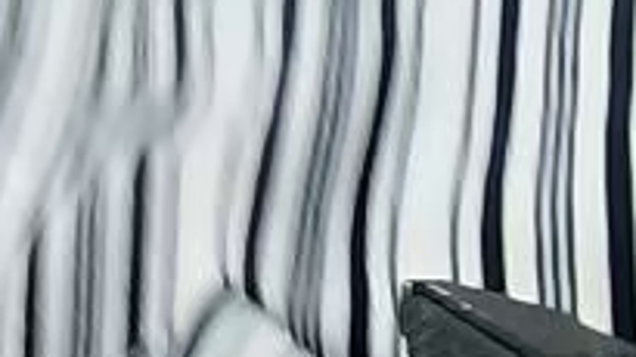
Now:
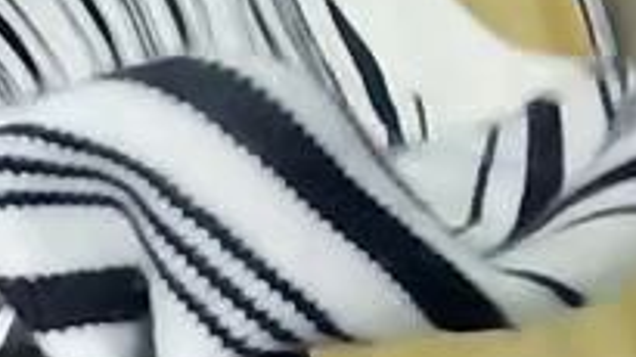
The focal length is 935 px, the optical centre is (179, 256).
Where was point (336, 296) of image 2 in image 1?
moved
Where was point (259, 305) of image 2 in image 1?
moved
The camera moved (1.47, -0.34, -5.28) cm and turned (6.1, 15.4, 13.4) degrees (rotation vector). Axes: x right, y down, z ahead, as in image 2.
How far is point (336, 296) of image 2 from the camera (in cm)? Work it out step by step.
In image 1: it moved, so can't triangulate
Depth ≈ 6.8 cm
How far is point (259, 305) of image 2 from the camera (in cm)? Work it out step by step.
In image 1: it moved, so can't triangulate
Depth ≈ 6.8 cm
